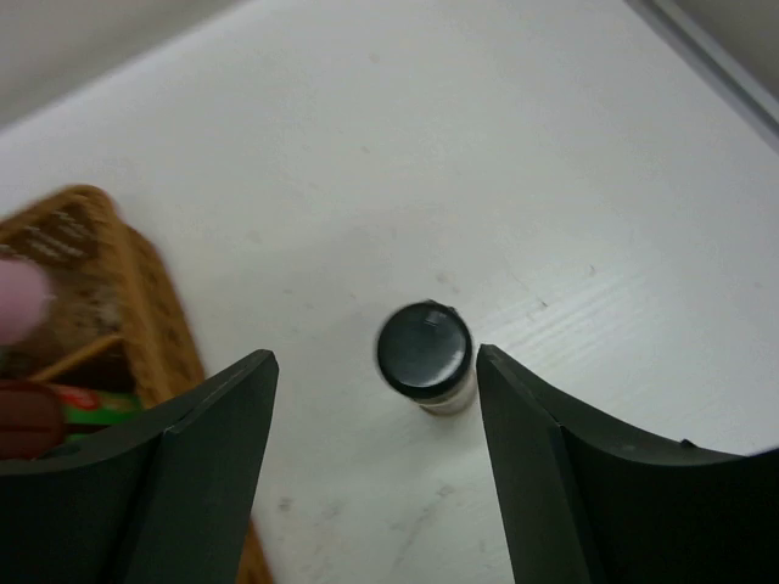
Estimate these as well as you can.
my fingertips and the round black lid, less than 1 in apart? True or false? false
